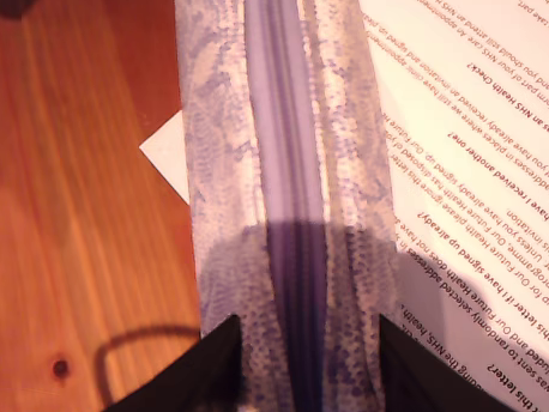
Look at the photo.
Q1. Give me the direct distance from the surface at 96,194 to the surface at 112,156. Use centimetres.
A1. Close to 1.7 centimetres.

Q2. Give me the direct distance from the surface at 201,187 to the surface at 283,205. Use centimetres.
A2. Close to 2.8 centimetres.

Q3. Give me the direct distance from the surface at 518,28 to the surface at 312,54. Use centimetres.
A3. Close to 12.6 centimetres.

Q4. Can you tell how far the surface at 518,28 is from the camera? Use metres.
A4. That's 0.207 metres.

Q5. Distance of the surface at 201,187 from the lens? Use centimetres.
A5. Its depth is about 12.7 centimetres.

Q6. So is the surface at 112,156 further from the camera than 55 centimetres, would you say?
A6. no

